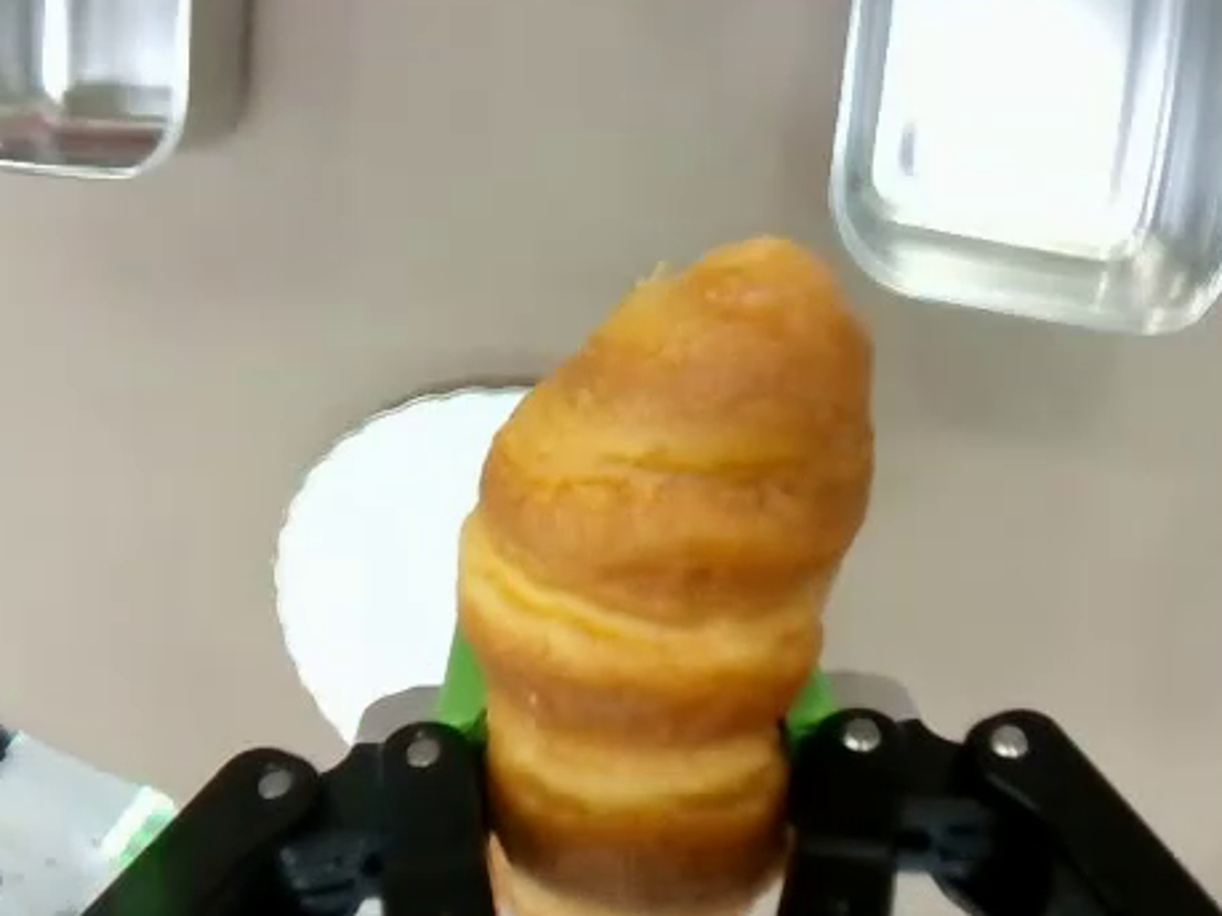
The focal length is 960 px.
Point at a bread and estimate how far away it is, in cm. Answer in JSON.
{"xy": [669, 512], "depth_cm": 9.7}
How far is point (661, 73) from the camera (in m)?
0.316
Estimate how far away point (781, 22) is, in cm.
30.2
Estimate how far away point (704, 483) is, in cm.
9.7
